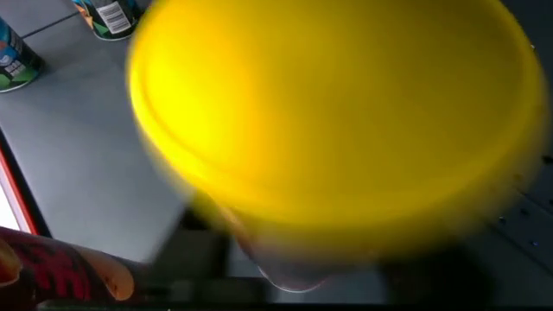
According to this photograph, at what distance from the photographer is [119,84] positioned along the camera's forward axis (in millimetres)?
346

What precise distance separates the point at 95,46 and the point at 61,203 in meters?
0.221

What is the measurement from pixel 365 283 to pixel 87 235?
0.780 feet

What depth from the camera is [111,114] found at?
1.060ft

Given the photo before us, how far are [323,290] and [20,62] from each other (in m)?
0.397

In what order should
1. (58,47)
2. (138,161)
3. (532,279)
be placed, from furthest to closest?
(58,47), (138,161), (532,279)

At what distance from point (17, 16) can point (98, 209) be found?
13.73 inches

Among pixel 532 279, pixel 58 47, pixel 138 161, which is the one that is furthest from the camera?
pixel 58 47

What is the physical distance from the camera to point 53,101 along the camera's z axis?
33.4 centimetres

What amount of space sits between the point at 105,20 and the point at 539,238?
46.2 centimetres

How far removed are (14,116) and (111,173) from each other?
144 millimetres

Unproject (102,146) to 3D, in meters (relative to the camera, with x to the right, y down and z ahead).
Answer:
(-0.176, -0.007, 0.302)

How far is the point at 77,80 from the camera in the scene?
351mm

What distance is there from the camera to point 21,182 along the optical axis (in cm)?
28.1

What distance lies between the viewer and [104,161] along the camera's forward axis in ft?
0.959

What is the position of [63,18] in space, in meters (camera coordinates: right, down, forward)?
(-0.294, -0.190, 0.413)

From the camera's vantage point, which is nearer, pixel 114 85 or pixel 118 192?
pixel 118 192

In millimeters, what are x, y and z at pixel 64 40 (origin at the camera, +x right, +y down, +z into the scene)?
(-276, -150, 389)

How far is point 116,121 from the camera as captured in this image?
31.9 centimetres

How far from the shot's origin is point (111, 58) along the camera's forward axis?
368 mm

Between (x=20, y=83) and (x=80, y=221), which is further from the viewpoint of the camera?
(x=20, y=83)

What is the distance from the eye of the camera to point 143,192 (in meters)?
0.275
